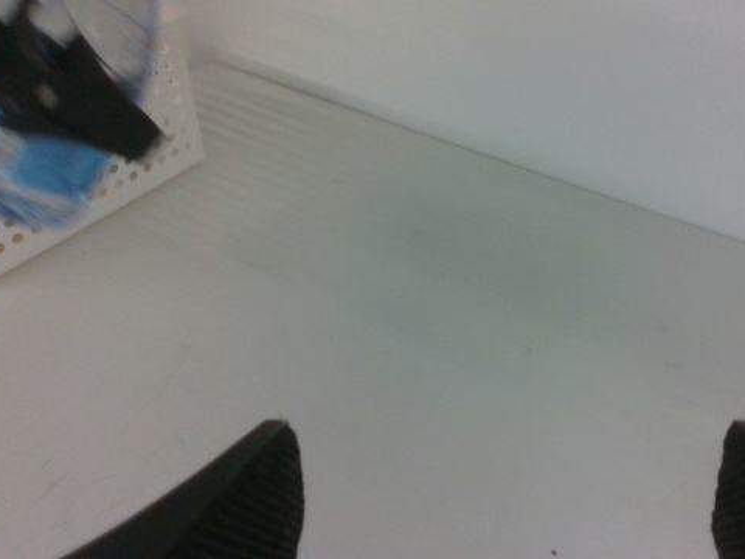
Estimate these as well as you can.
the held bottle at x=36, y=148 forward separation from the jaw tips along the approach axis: 222mm
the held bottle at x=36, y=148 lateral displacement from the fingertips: 209mm left
